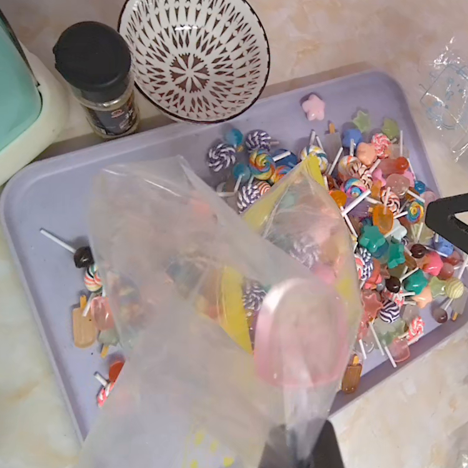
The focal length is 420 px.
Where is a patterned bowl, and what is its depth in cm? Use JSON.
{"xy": [190, 27], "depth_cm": 35.7}
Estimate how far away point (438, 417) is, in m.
0.423
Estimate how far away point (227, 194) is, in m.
0.367
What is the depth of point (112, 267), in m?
0.288
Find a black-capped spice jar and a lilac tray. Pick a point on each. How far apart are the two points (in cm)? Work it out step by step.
Black-capped spice jar: pixel (90, 50), depth ≈ 24.5 cm
Lilac tray: pixel (45, 194), depth ≈ 31.8 cm
Gap across the image ≈ 10.2 cm
Depth gap = 31.8 - 24.5 = 7.3 cm
Distance = √(gap across the image² + depth gap²) = √(10.2² + 7.3²) = 12.5 cm
